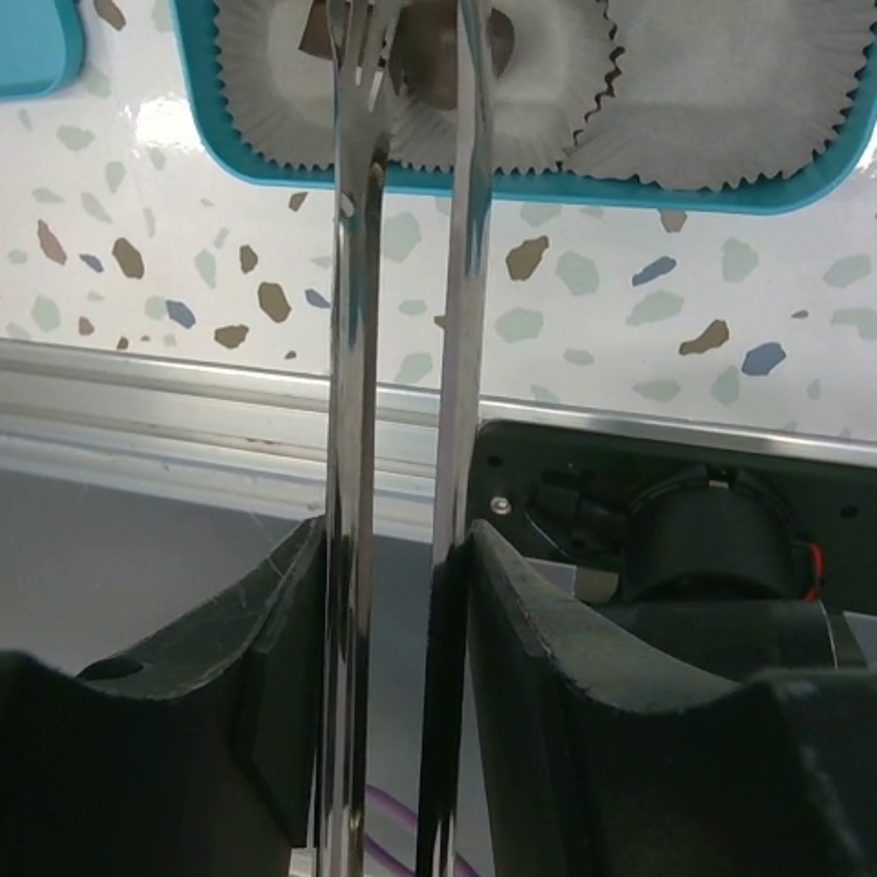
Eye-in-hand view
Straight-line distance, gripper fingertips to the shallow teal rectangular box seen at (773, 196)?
About 141 mm straight-line.
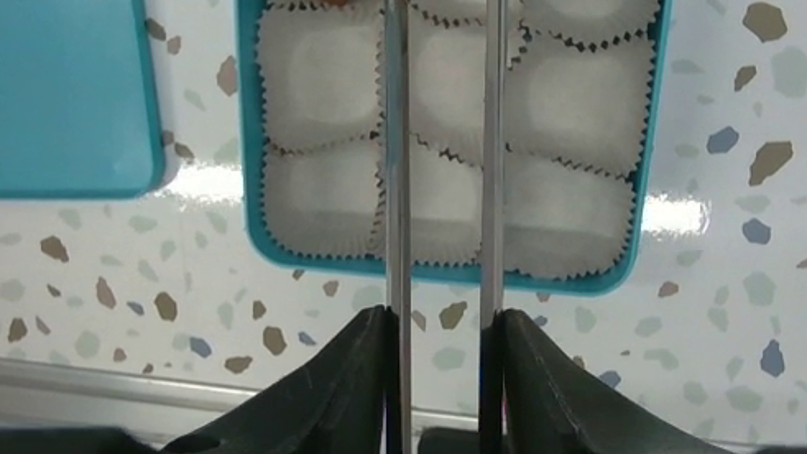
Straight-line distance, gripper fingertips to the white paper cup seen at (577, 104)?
About 202 mm straight-line.
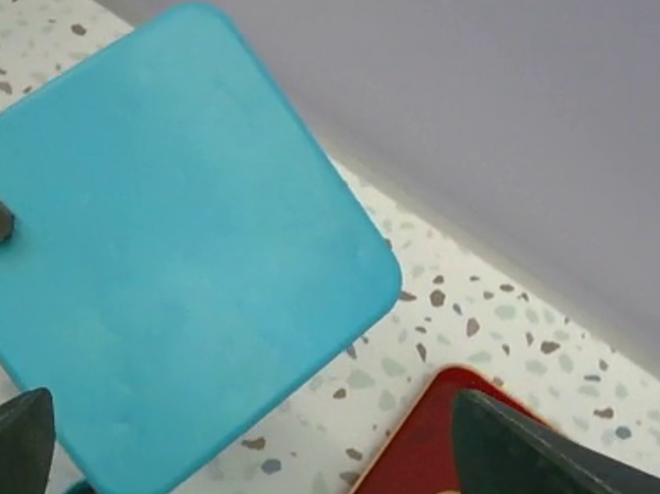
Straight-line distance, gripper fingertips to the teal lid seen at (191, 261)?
About 176 mm straight-line.
